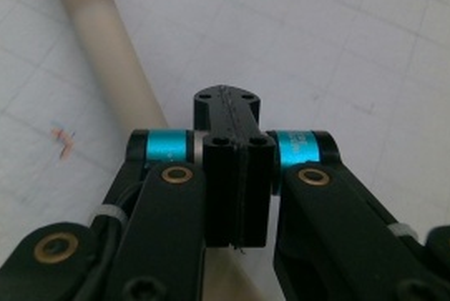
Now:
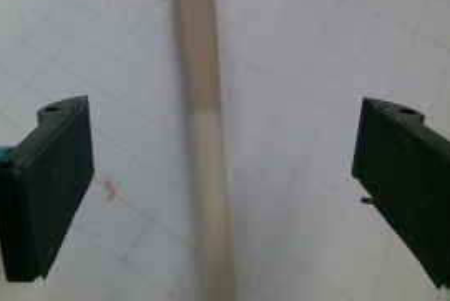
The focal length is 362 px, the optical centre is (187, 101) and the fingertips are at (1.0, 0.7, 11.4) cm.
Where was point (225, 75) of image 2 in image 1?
out of view
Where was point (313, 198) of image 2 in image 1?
[344, 128]
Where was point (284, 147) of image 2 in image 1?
[299, 64]
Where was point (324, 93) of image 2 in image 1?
out of view
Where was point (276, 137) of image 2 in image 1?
[287, 52]
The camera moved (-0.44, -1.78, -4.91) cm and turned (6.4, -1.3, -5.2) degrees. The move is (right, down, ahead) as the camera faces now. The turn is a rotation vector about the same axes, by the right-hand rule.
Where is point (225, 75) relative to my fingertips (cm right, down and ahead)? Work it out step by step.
Same point in image 1: out of view, so can't triangulate
Estimated depth ≈ 19.9 cm
Right of the camera = (x - centre x) * depth / focal length = (225 - 187) * 19.9 / 362 = 2.1 cm
Down from the camera = (y - centre y) * depth / focal length = (75 - 101) * 19.9 / 362 = -1.4 cm
Offset = (right, down, depth) - fingertips = (2.1, -1.4, 19.9) - (1.0, 0.7, 11.4) = (1.1, -2.1, 8.5) cm
Between the fingers? no
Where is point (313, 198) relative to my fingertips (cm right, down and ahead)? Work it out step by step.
Same point in image 1: (344, 128)
Lens distortion: small
With the camera's turn undone = (344, 128) rotated by (-6.4, 1.3, 5.2) degrees = (352, 185)
Disparity in x = 352 - 313 = 39 px
Pixels from centre = 352 - 187 = 165 px
Depth = (focal length * move right - pixels from centre * move ahead) / disparity = (362 * (-0.44) - 165 * (-4.91)) / 39 = (-159.28 - (-810.15)) / 39 = 650.87 / 39 = 16.7 cm
Right of the camera = (x - centre x) * depth / focal length = (313 - 187) * 16.7 / 362 = 5.8 cm
Down from the camera = (y - centre y) * depth / focal length = (198 - 101) * 16.7 / 362 = 4.5 cm
Offset = (right, down, depth) - fingertips = (5.8, 4.5, 16.7) - (1.0, 0.7, 11.4) = (4.8, 3.8, 5.3) cm
Between the fingers? no
